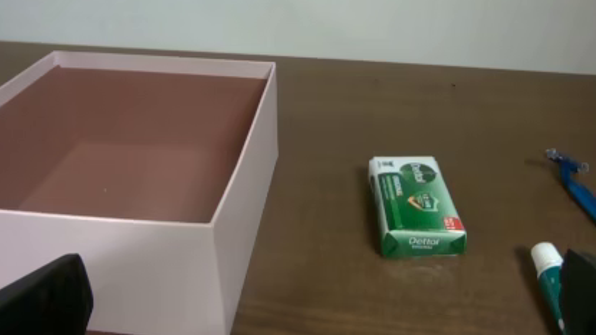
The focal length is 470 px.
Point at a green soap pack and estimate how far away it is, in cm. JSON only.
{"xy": [421, 225], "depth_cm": 31.5}
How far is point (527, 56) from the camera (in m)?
0.605
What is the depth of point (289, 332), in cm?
27.2
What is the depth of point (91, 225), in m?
0.220
